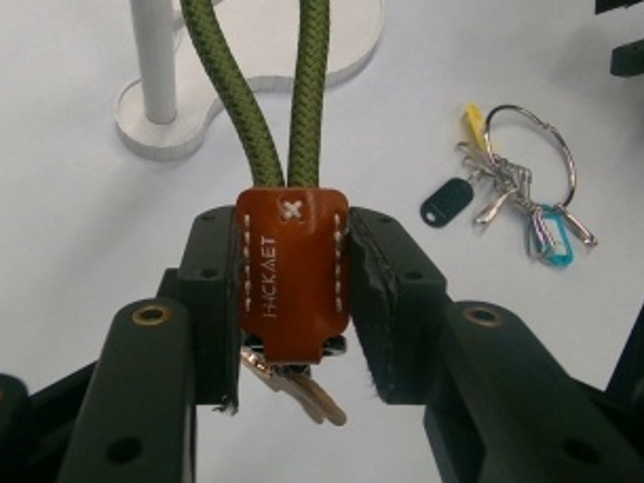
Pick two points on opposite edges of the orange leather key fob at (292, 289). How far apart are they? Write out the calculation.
Real span ≈ 3.7 cm
Opposite edges: (292, 188), (292, 363)
Apparent span = 363 - 188 = 175 px
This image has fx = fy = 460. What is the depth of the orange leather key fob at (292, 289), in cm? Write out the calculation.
Depth = focal length * real span / apparent span = 460 * 3.7 / 175 = 9.7 cm
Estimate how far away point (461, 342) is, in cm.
6.9
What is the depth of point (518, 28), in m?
0.394
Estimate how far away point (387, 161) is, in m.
0.325
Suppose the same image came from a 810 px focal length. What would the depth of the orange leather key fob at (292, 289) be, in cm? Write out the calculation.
Depth = focal length * real span / apparent span = 810 * 3.7 / 175 = 17.1 cm
